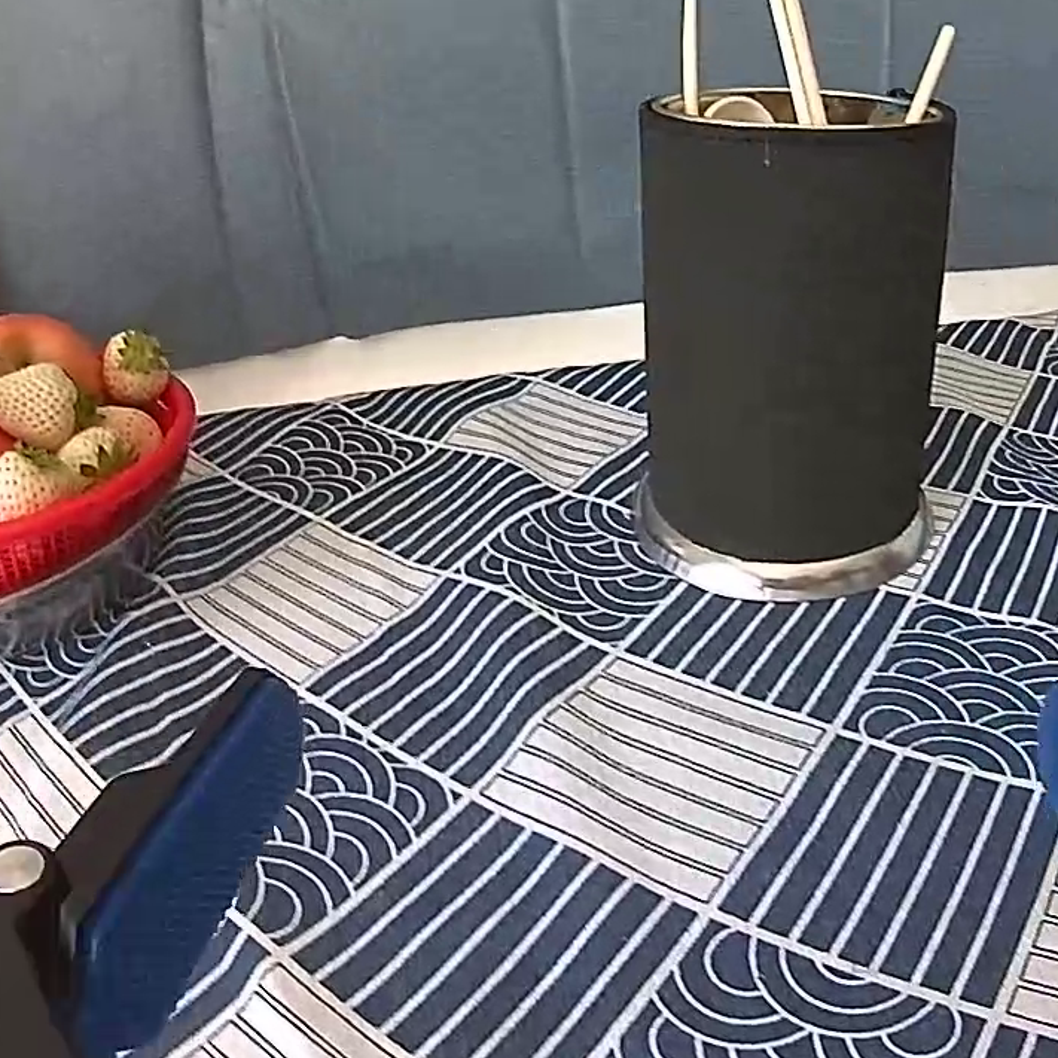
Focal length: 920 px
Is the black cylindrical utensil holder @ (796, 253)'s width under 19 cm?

yes

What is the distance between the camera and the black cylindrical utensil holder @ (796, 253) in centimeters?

26.8 cm

